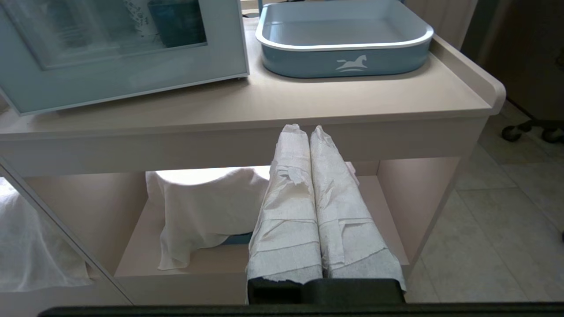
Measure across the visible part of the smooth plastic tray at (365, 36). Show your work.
True span ~ 31.8 cm
Edge pixels: (259, 41), (432, 34)
Span in pixels = sqrt((432 - 259)**2 + (41 - 34)**2) = 173 px
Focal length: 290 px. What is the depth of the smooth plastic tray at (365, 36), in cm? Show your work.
Depth = focal length * true span / span in pixels = 290 * 31.8 / 173 = 53.3 cm
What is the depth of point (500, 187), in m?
1.482
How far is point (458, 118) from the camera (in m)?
0.455
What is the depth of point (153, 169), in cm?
51.0
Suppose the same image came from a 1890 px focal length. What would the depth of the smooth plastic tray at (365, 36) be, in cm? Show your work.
Depth = focal length * true span / span in pixels = 1890 * 31.8 / 173 = 347.4 cm
